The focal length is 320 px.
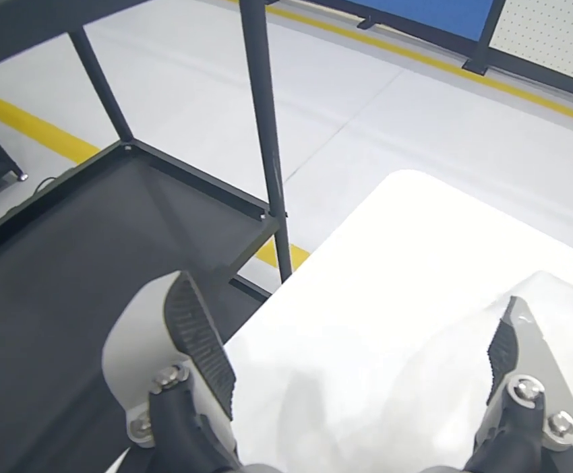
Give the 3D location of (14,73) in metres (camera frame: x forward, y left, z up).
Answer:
(1.782, 1.286, 0.768)

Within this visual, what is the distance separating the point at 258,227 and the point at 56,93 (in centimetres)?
157.5

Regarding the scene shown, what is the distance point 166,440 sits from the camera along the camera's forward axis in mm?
73

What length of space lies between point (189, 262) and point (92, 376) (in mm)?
195

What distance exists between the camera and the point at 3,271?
21.36 inches

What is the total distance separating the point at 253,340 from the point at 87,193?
0.548m

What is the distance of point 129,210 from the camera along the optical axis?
0.605 m

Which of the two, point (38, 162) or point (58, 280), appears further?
point (38, 162)

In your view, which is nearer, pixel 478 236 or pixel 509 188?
pixel 478 236

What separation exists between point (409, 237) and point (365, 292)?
6.9 centimetres

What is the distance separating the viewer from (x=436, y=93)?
1.593m

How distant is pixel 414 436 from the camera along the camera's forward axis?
168 millimetres

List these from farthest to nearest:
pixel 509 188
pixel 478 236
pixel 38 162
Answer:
pixel 38 162
pixel 509 188
pixel 478 236

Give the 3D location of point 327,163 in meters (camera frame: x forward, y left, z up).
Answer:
(1.279, -0.162, 0.281)

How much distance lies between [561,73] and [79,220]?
2.190 m

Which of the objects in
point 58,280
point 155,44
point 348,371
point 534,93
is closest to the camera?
point 348,371

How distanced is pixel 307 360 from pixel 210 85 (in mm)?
1664

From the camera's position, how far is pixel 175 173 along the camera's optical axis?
0.644 metres

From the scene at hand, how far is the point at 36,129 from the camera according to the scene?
1.481 metres

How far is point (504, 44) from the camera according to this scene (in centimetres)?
164.3

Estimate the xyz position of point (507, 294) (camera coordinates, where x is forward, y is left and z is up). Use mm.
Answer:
(220, -170, -43)

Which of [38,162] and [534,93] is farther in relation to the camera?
[534,93]

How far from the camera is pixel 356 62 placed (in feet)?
5.876
